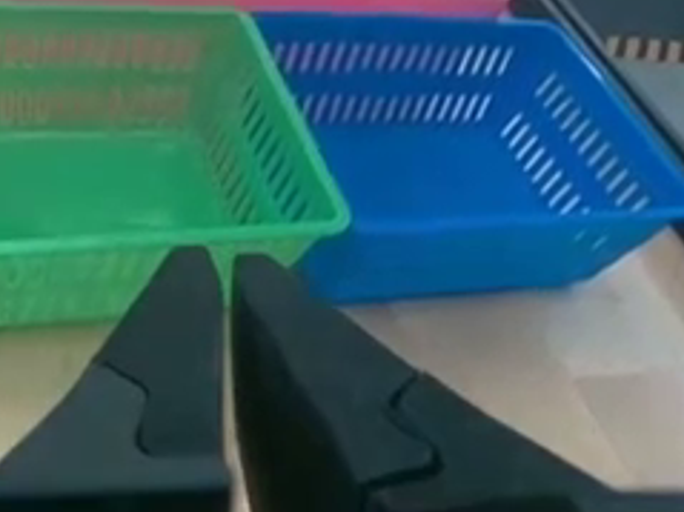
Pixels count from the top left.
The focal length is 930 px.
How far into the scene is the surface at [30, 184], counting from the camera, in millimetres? 331 mm, roughly.
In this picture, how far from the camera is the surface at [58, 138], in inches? 13.8 in or so.
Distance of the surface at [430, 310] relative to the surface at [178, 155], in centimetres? I get 11.5 cm.
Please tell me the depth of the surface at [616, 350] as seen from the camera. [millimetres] Around 395 mm.
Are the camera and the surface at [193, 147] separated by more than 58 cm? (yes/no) No
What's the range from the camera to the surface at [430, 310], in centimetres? About 37.1 cm.
